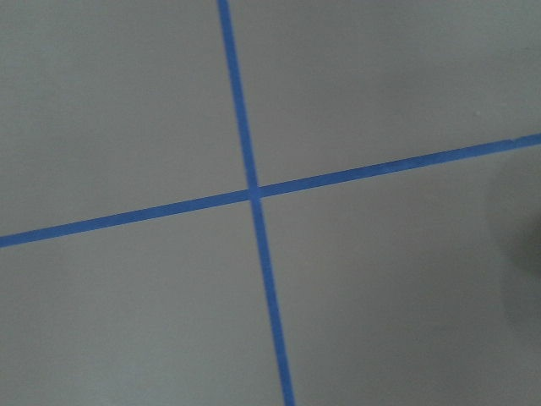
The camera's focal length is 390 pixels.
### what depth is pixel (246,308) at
365 millimeters

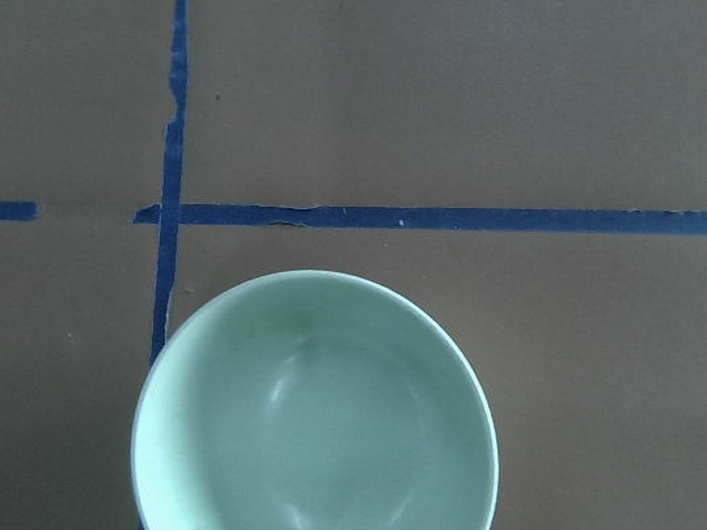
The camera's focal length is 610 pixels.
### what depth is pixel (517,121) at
271 millimeters

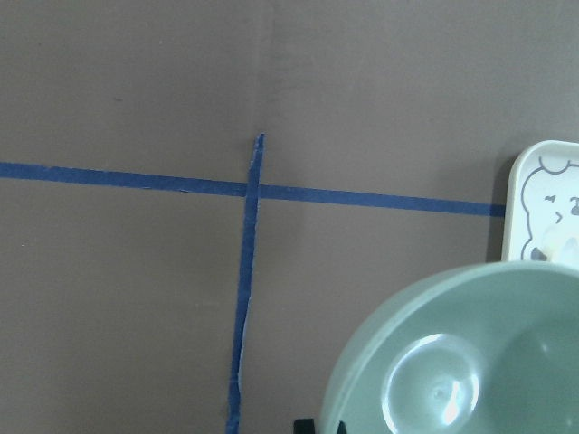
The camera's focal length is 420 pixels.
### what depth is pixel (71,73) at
275 millimeters

